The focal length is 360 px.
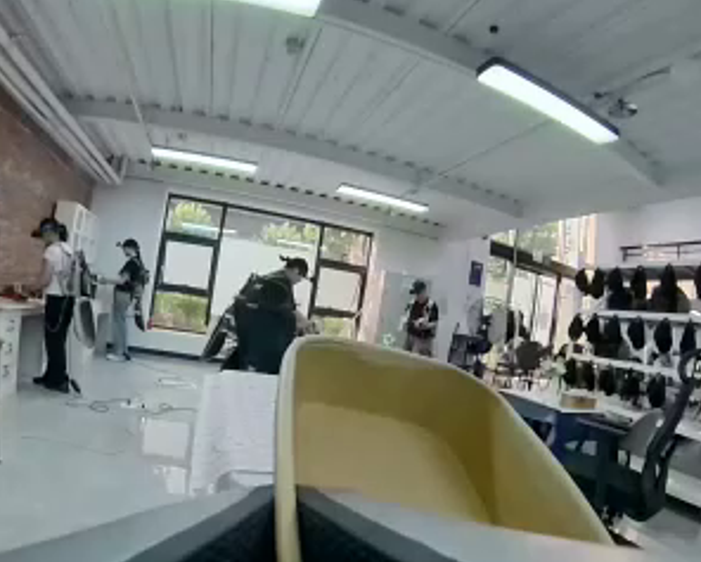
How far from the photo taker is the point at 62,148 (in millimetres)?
3356

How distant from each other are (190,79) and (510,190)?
4.010 m

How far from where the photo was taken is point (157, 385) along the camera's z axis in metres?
3.353

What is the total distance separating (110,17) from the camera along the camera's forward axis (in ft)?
6.393

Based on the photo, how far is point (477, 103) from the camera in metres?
2.915

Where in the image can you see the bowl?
(417, 444)

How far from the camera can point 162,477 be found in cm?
169.0

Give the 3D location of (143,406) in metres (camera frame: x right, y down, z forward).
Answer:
(-1.801, 1.102, 2.681)

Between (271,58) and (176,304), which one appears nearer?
(271,58)

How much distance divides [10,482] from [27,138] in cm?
325.6

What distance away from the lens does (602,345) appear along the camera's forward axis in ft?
9.773

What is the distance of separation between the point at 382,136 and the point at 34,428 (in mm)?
4056

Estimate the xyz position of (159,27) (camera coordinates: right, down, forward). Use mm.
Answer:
(-1326, -1938, 2147)

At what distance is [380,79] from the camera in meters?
2.793

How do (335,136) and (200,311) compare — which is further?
(200,311)

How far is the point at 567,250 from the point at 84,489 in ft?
25.216

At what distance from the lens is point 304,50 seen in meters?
2.490
